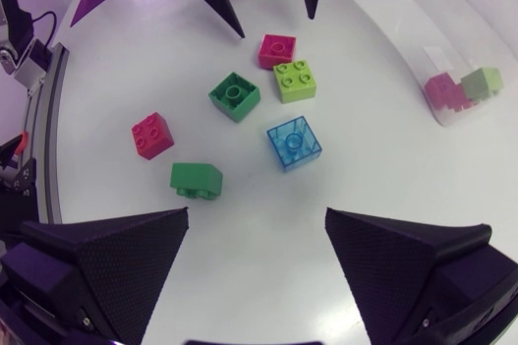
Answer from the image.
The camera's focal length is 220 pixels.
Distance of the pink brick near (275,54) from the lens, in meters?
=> 0.199 meters
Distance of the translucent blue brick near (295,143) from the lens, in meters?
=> 0.166 meters
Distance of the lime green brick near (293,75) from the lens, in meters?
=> 0.187 meters
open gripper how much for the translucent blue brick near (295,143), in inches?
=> 1.2 inches
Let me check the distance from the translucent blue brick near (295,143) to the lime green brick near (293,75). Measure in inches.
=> 2.6 inches
